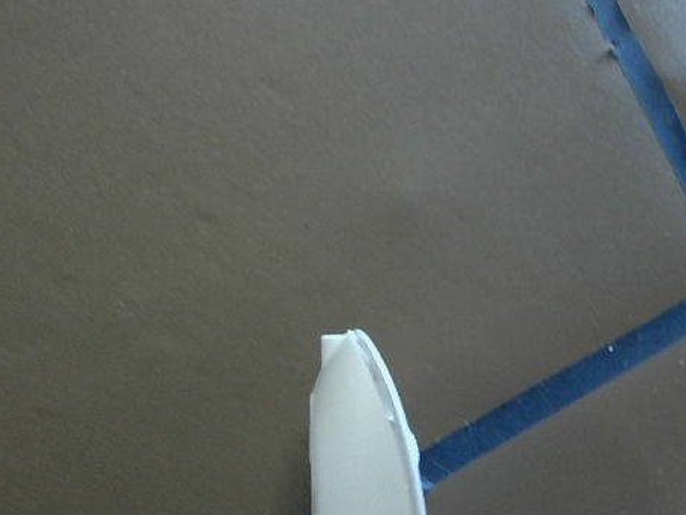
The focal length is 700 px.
What's the z-distance of the point at 652,425 from the camera?
=> 0.212 m.
distance camera the point at 92,117
=> 0.194 m.
which is nearer, the point at 578,137 or the point at 174,476
=> The point at 174,476.
Give me the range from the camera to the point at 410,113.
=> 0.210 m.
Please compare the point at 138,512 and the point at 652,383 and say which is nearer to the camera.
=> The point at 138,512.
